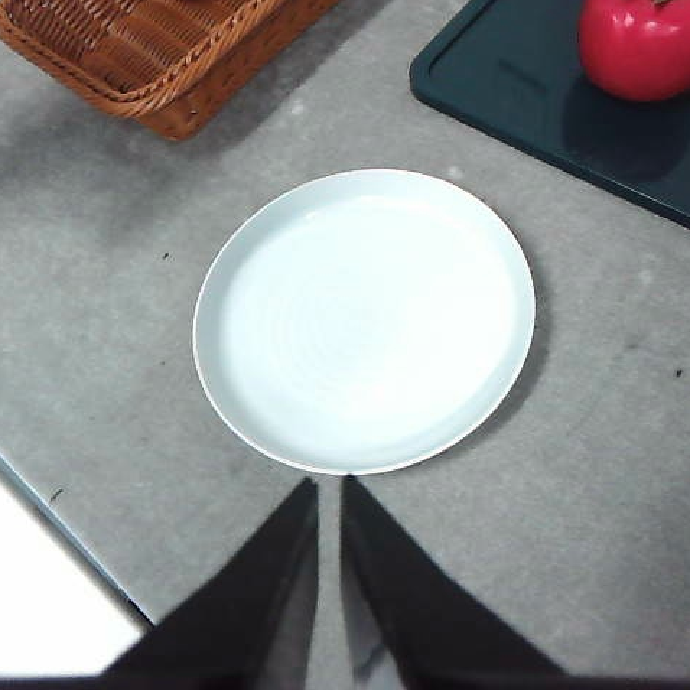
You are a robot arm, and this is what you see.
- I'd like to know the width of the plate. (Unit: inches) Roughly is fine. Leave out the unit.
= 7
- What is the distance between the red tomato at (647, 48) and the plate at (364, 318), measured point to point, in inches? Roughly is fine. Leave out the unit.
= 8
